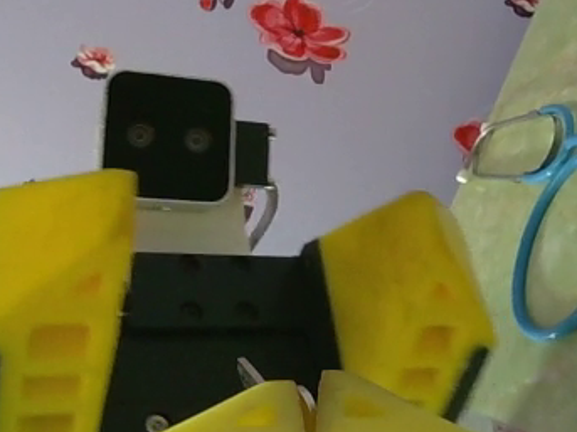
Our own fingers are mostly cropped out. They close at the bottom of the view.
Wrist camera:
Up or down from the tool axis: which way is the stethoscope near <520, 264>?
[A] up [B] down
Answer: B
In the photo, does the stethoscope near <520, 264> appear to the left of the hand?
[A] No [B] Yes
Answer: A
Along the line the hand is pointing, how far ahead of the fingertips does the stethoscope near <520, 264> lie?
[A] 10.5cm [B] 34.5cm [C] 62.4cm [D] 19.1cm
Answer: B
